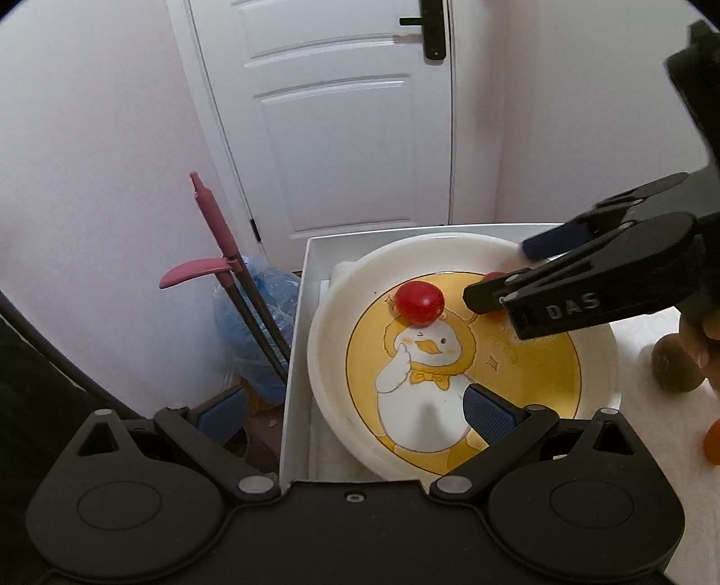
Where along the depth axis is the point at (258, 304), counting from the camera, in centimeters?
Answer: 46.6
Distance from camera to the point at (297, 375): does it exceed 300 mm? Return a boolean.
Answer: False
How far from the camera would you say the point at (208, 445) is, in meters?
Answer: 0.073
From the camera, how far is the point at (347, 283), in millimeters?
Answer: 229
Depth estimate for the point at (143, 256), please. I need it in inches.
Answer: 25.7
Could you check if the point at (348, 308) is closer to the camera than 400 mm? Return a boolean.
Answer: True
